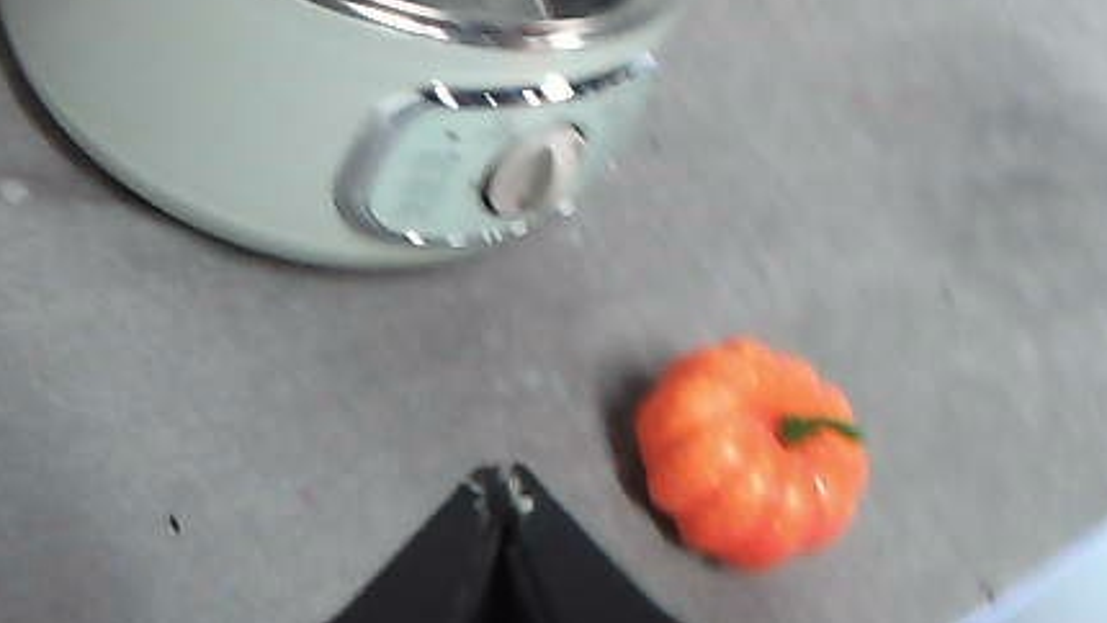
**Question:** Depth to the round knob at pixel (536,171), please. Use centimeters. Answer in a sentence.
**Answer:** The round knob at pixel (536,171) has a depth from the camera of 39.2 cm.

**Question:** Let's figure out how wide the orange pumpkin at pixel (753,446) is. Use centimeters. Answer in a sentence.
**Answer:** The true width of the orange pumpkin at pixel (753,446) is 8.4 cm.

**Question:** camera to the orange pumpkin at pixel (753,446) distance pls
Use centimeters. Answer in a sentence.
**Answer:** The orange pumpkin at pixel (753,446) is at a depth of 40.5 cm.

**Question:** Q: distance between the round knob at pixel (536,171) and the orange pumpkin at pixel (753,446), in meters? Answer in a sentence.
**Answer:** Measured in 3D, the distance from the round knob at pixel (536,171) to the orange pumpkin at pixel (753,446) is 0.122 m.

